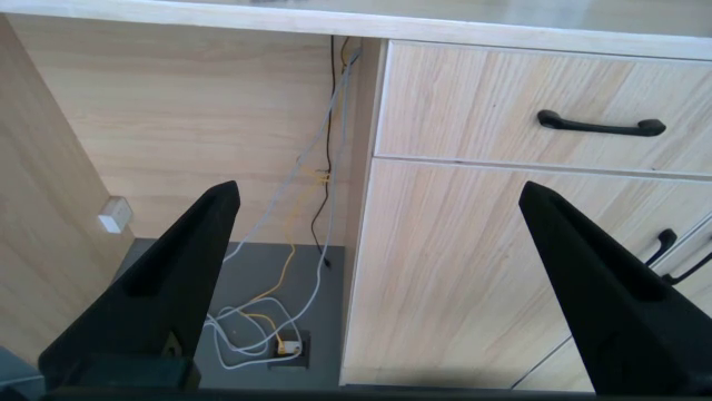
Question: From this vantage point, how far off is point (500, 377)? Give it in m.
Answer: 0.885

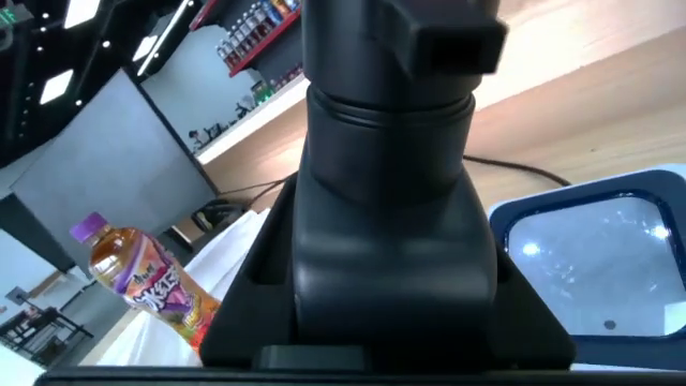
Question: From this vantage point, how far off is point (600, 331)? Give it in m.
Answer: 0.142

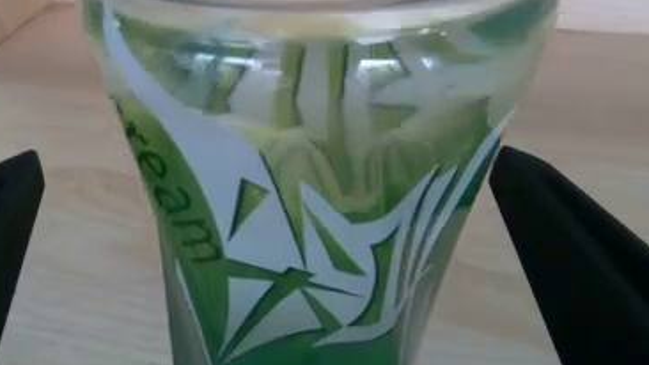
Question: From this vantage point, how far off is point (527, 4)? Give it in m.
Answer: 0.403

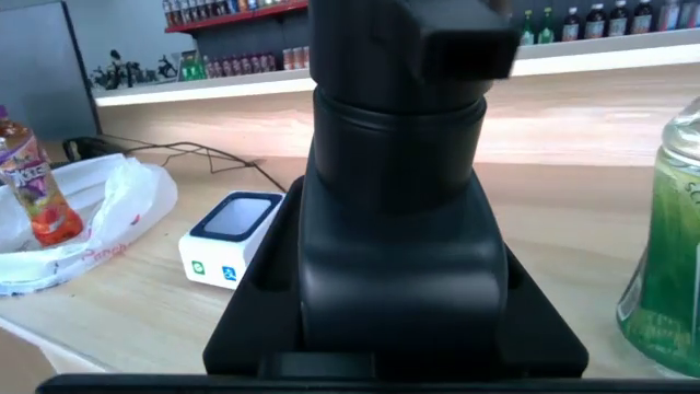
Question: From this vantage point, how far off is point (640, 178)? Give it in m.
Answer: 0.480

